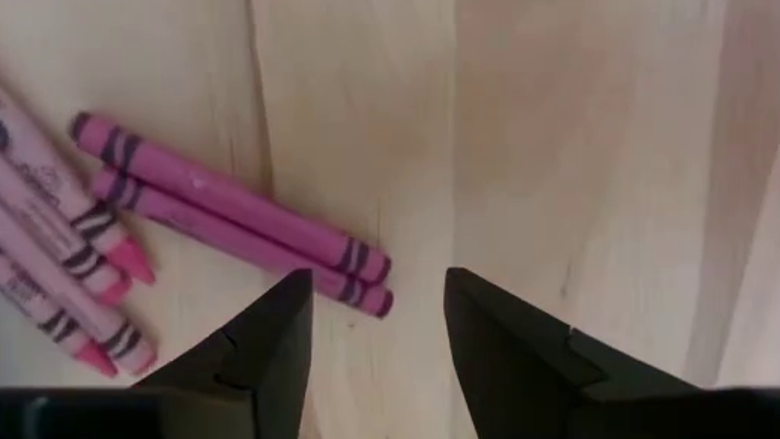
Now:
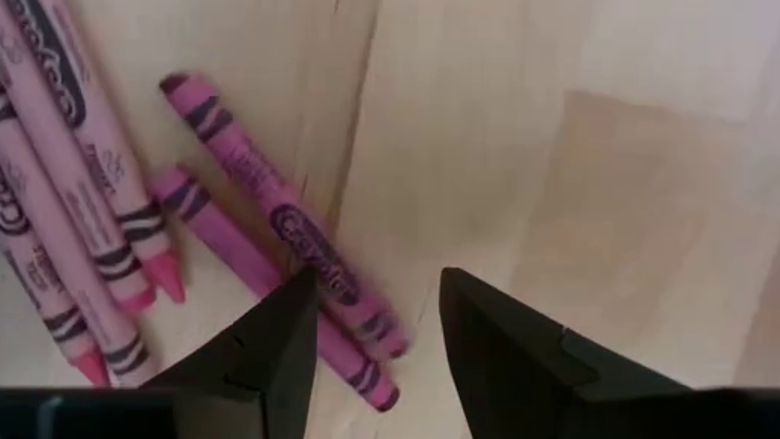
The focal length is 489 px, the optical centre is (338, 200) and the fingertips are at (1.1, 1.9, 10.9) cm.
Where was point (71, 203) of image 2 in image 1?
[26, 219]
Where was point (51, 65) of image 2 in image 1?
out of view
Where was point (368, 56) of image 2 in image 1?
[253, 19]
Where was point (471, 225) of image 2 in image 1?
[400, 149]
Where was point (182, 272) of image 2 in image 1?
[146, 255]
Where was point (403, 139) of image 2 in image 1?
[309, 84]
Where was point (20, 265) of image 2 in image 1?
[2, 284]
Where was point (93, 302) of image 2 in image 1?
[75, 301]
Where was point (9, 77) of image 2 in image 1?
out of view
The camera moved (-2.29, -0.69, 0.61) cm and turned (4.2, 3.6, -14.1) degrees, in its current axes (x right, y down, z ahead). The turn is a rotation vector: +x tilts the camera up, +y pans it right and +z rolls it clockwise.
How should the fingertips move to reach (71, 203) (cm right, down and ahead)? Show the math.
In image 1: (26, 219)
Lens distortion: small
With the camera's turn undone = (26, 219) rotated by (-4.2, -3.6, 14.1) degrees = (-18, 172)
Disparity in x = -18 - 71 = -89 px
Pixels from centre = -18 - 338 = -356 px
Depth = (focal length * move right - pixels from centre * move ahead) / disparity = (489 * (-2.29) - (-356) * 0.61) / (-89) = (-1119.81 - (-217.16)) / (-89) = -902.65 / (-89) = 10.1 cm
Right of the camera = (x - centre x) * depth / focal length = (71 - 338) * 10.1 / 489 = -5.5 cm
Down from the camera = (y - centre y) * depth / focal length = (203 - 200) * 10.1 / 489 = 0.1 cm
Offset = (right, down, depth) - fingertips = (-5.5, 0.1, 10.1) - (1.1, 1.9, 10.9) = (-6.6, -1.8, -0.8) cm
Between the fingers? no
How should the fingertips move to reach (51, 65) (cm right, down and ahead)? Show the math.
In image 1: out of view, so can't triangulate
Depth ~ 9.1 cm
Right of the camera = (x - centre x) * depth / focal length = (51 - 338) * 9.1 / 489 = -5.3 cm
Down from the camera = (y - centre y) * depth / focal length = (65 - 200) * 9.1 / 489 = -2.5 cm
Offset = (right, down, depth) - fingertips = (-5.3, -2.5, 9.1) - (1.1, 1.9, 10.9) = (-6.4, -4.4, -1.8) cm
Between the fingers? no
